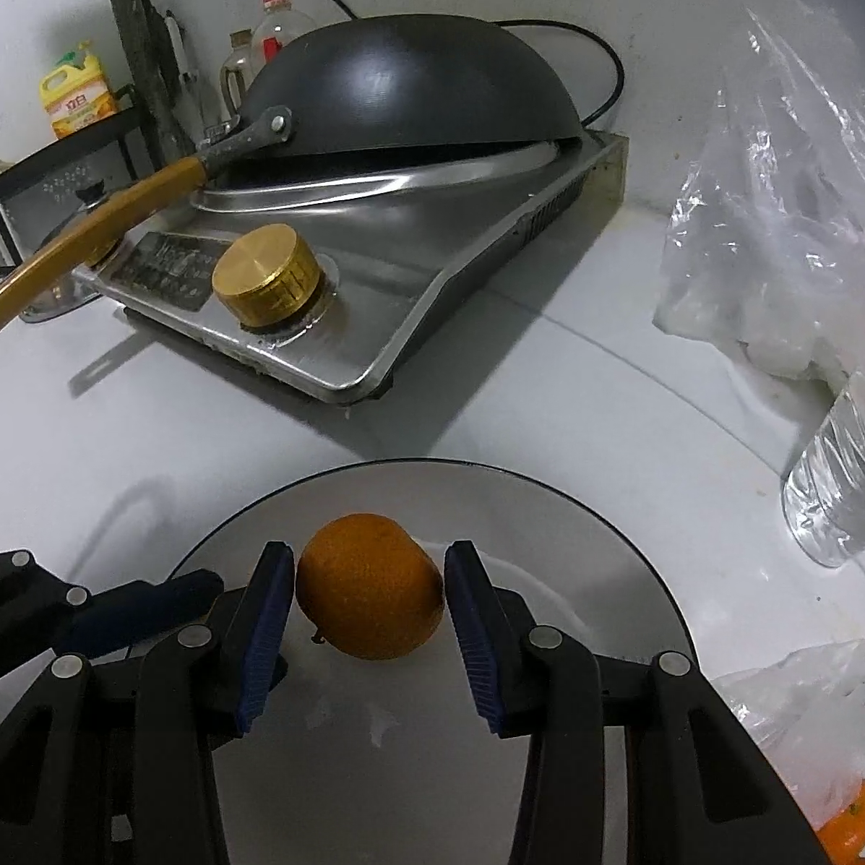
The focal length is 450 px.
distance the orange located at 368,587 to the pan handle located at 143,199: 265 mm
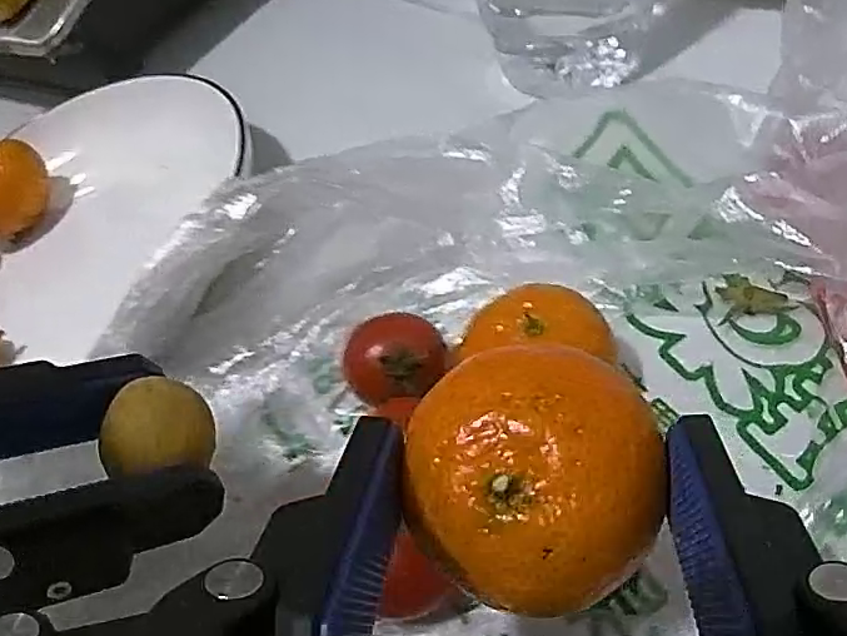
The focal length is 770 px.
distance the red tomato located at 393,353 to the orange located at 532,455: 90 mm
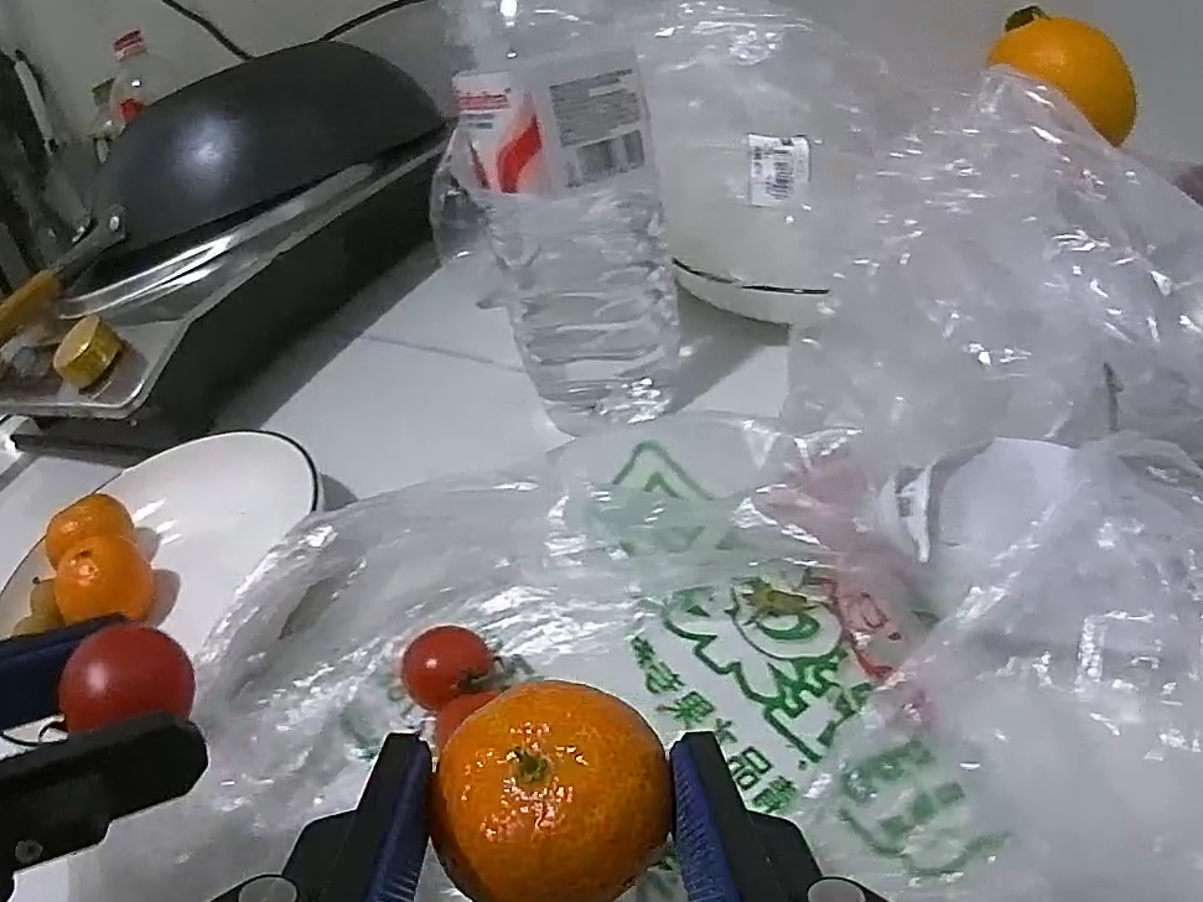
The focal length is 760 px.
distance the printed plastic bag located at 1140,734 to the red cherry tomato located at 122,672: 221 mm
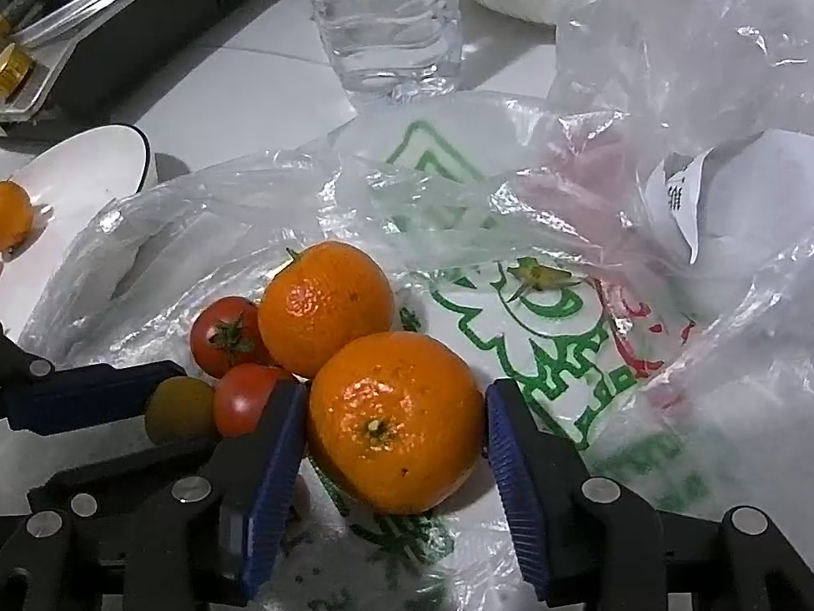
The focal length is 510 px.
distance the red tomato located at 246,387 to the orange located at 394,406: 52 mm
